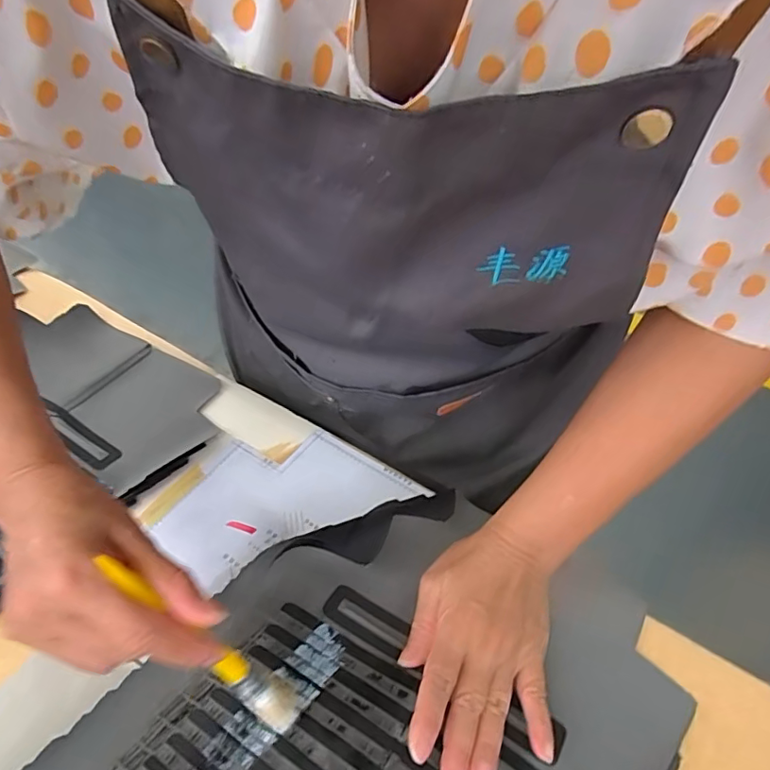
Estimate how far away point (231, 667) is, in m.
0.28
